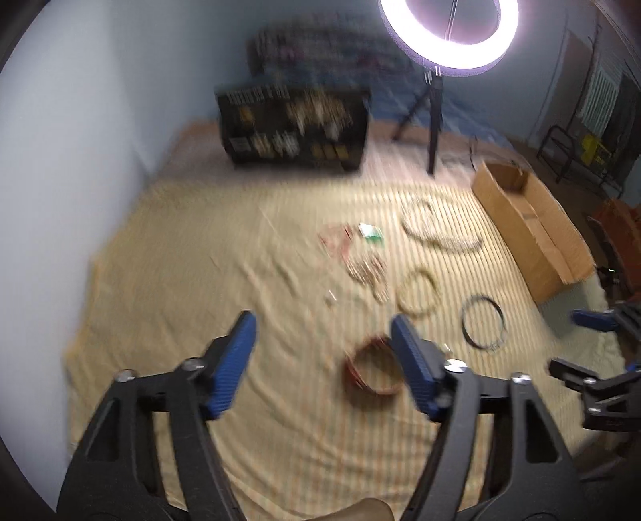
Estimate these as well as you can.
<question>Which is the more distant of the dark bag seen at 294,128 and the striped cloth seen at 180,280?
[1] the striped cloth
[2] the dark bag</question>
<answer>2</answer>
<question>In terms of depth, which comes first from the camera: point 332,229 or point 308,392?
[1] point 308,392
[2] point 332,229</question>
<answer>1</answer>
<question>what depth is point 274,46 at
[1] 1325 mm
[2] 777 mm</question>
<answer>2</answer>
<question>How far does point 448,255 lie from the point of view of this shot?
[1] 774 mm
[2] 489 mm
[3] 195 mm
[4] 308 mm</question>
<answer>4</answer>
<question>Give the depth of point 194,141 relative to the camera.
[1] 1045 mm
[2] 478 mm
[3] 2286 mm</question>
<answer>2</answer>
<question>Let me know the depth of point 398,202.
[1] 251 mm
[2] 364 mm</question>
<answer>2</answer>
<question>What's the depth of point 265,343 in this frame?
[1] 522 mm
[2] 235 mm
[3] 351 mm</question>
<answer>2</answer>
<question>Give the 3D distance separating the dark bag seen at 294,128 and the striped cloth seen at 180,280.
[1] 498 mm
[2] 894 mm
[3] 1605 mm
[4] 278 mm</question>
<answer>4</answer>
